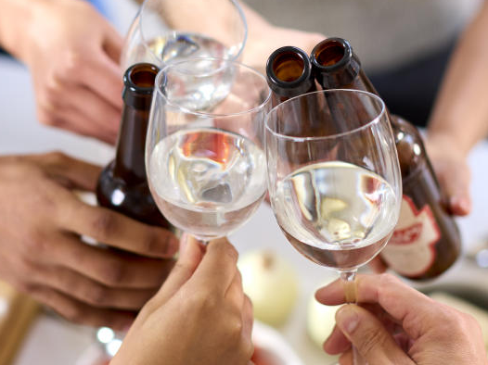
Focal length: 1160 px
Q: Estimate how far from the lens the brown beer bottle @ (x=420, y=185) is. Measure in millimeters. Digits only.
A: 783
